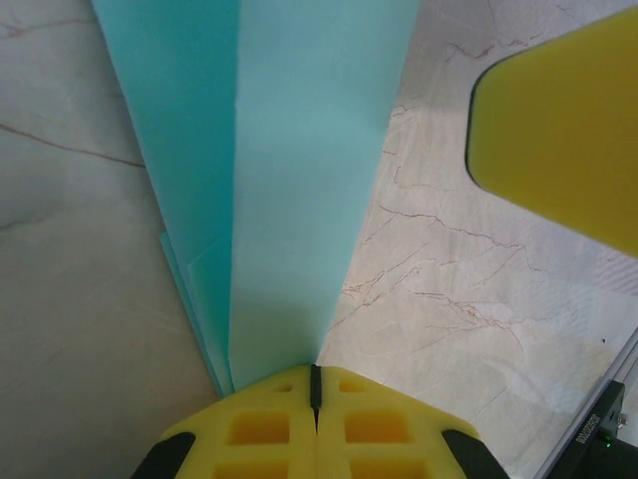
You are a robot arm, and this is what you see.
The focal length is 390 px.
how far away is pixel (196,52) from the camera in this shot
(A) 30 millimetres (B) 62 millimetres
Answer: B
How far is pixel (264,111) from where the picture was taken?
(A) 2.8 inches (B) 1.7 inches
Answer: A
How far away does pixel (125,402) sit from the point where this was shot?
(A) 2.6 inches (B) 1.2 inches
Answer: A
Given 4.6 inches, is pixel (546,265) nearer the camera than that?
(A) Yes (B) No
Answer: B
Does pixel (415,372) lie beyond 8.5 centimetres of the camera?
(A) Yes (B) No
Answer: A
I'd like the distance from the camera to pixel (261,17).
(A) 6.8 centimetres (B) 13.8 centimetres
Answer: A
